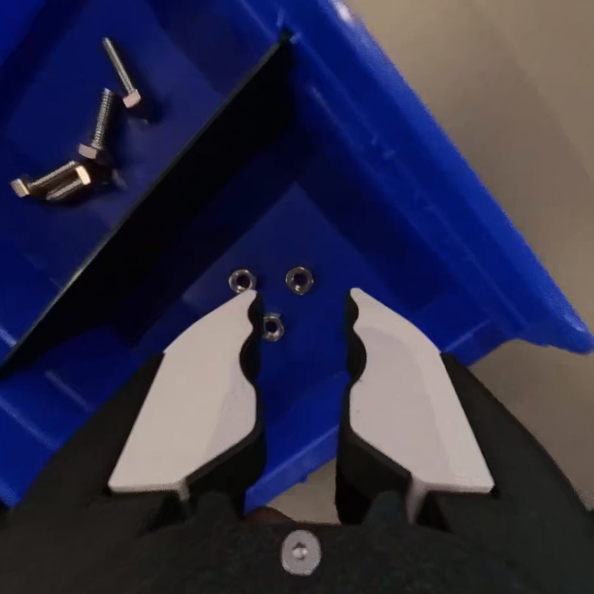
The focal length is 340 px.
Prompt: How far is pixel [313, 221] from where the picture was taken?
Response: 19.8 cm.

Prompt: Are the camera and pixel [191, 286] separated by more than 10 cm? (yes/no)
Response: Yes.

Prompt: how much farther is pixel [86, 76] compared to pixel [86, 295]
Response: 2.7 cm.

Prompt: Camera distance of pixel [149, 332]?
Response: 22.7 cm.

